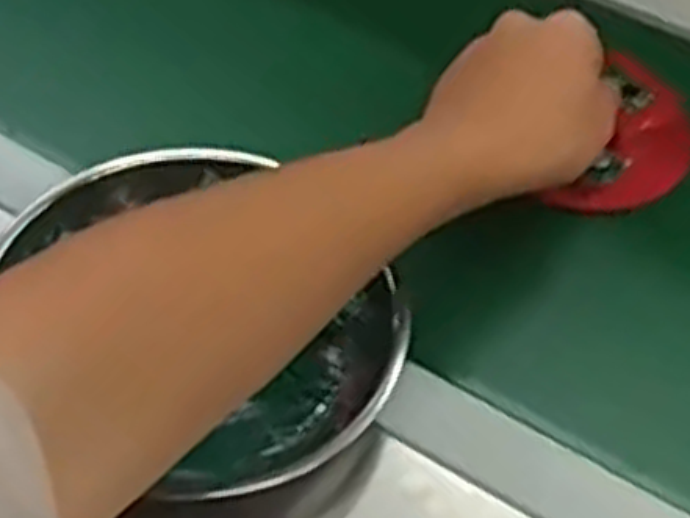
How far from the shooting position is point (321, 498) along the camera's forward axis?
0.48m

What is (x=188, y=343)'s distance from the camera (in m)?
0.37

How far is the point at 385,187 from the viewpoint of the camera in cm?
43.8

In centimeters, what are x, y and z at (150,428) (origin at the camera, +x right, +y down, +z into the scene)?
(-6.4, 5.5, 36.3)

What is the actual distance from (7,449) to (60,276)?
78mm

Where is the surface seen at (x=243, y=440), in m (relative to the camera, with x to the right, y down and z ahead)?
(-0.045, 0.079, 0.488)

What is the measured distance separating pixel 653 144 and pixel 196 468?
31.0cm

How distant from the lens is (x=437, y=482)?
491mm

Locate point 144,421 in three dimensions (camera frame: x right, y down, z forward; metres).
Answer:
(-0.065, 0.053, 0.360)

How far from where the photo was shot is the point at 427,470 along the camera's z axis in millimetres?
496

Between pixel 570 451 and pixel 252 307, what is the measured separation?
7.66 inches

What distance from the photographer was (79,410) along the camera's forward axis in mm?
332

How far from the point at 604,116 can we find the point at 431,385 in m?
0.15

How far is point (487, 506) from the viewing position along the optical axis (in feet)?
1.61

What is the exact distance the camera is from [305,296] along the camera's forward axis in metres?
0.42

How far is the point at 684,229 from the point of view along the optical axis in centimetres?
61.7
